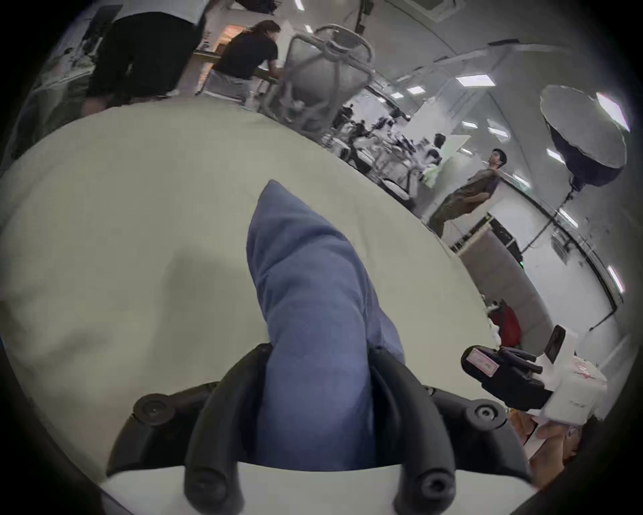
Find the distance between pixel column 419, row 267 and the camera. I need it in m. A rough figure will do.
0.53 m

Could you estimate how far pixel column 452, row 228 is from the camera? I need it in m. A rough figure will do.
3.02 m

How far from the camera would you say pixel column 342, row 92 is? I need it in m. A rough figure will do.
0.78 m

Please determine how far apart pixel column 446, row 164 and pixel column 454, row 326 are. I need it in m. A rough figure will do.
3.83 m

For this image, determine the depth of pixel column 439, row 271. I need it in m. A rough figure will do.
0.65 m

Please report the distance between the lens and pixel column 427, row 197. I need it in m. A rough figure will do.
3.09 m

